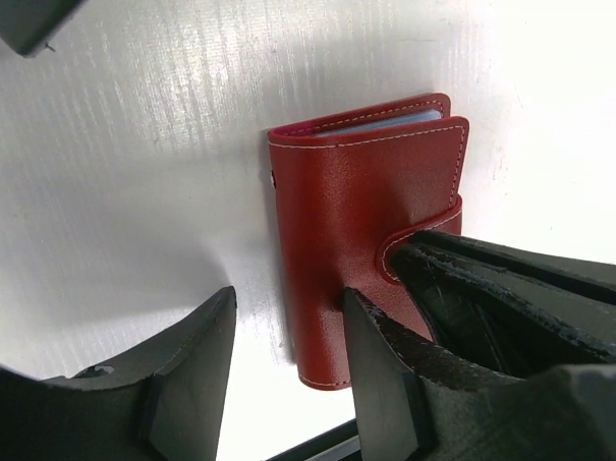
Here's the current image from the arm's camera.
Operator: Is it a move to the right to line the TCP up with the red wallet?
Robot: Yes
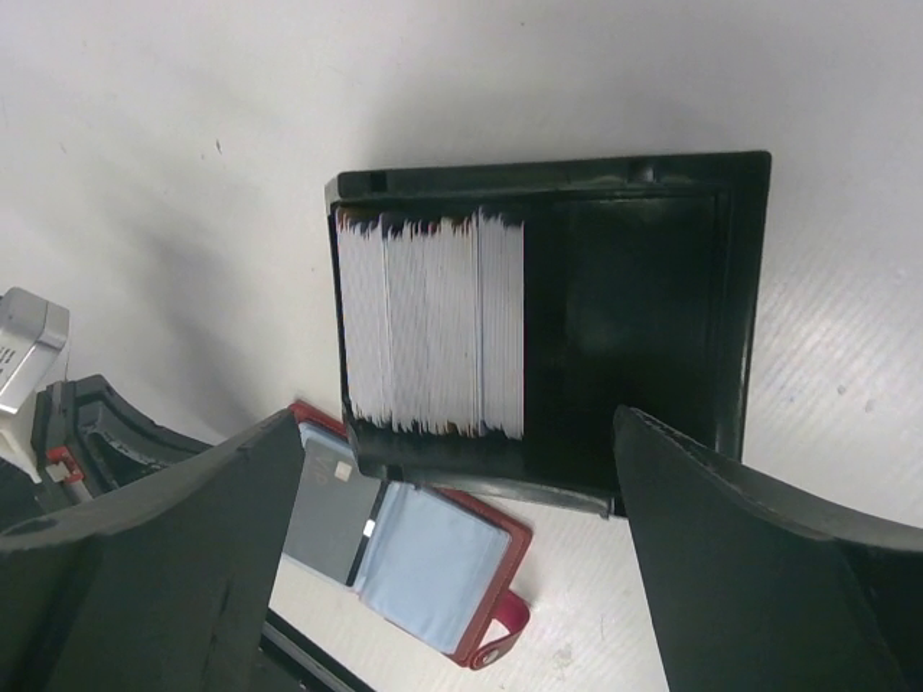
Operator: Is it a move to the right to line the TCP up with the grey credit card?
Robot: No
